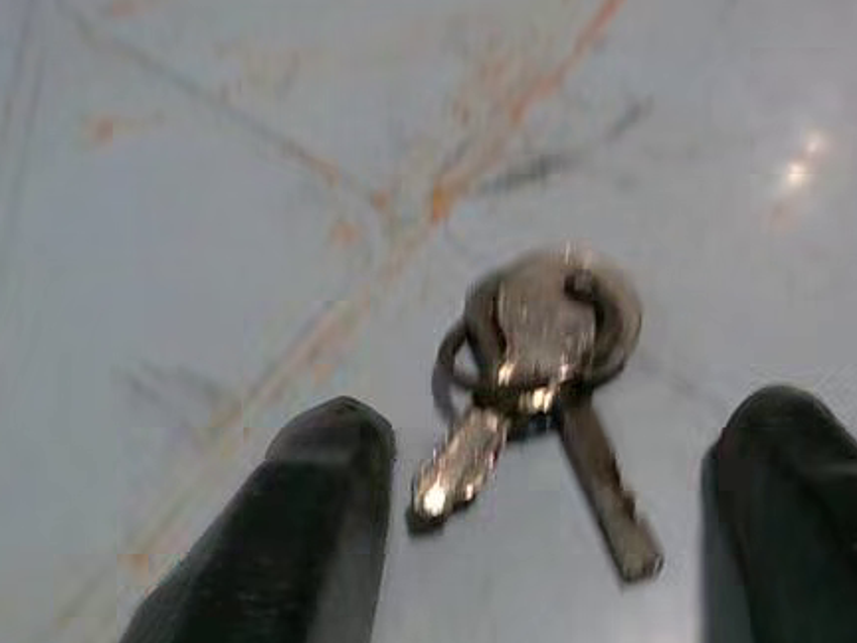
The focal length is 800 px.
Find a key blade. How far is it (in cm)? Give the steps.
Location: (630, 539)
Edges: (568, 399), (646, 578)
Size in the image = √((646 - 568)² + (578 - 399)²) = 195 px
Actual size ≈ 2.6 cm
Depth = focal length · actual size / size in the image = 800 · 2.6 / 195 = 10.7 cm
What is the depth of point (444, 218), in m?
0.132
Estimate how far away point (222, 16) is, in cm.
16.3
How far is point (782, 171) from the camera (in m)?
0.137
